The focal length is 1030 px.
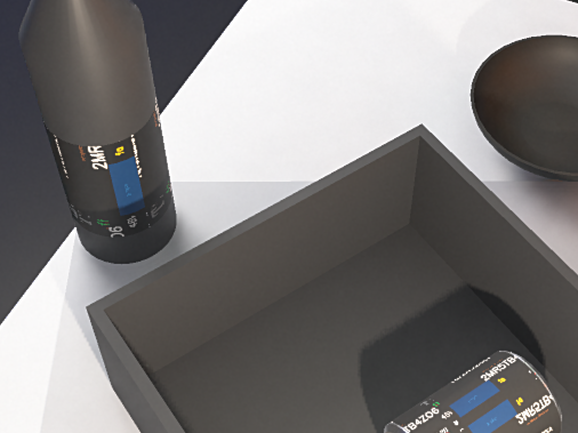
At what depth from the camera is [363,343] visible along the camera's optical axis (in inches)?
32.94

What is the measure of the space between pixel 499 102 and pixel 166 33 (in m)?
1.23

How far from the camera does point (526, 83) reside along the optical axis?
996 millimetres

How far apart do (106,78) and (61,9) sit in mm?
57

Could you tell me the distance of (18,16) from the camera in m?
2.13

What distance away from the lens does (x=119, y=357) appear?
0.70m

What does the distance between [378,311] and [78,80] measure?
314mm

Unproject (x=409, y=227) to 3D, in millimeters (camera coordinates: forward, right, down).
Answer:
(905, 106, 10)

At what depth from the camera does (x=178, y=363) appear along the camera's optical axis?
82.8 centimetres

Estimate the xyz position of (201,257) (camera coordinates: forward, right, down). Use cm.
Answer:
(75.1, -6.3, 3.0)

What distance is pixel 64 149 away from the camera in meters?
0.78

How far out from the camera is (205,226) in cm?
91.3

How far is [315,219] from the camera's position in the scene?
2.655ft

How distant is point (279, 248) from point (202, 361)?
11.2 centimetres

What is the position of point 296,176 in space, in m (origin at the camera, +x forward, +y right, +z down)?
(0.948, 0.007, -0.037)

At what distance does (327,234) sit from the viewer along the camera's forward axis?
0.84 meters

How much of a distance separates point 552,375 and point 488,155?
0.760ft

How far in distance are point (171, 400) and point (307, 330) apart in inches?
4.85
